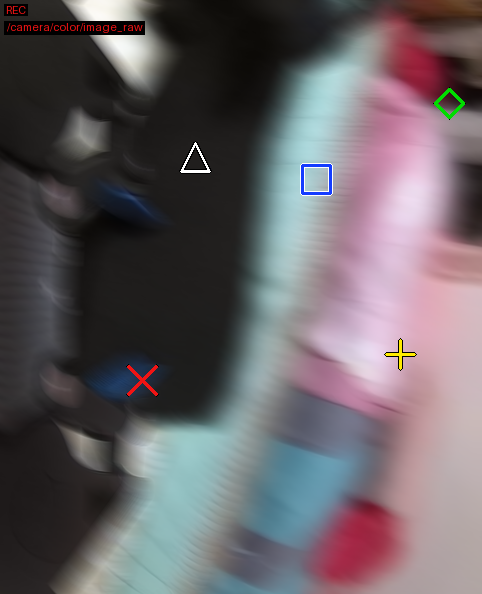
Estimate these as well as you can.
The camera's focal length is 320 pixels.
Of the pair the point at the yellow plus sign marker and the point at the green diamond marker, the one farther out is the point at the green diamond marker.
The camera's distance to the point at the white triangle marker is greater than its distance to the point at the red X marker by 2.8 inches.
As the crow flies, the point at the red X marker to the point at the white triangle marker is 5.3 inches.
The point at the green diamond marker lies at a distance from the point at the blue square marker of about 82.2 inches.
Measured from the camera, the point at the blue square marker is 12.2 inches away.
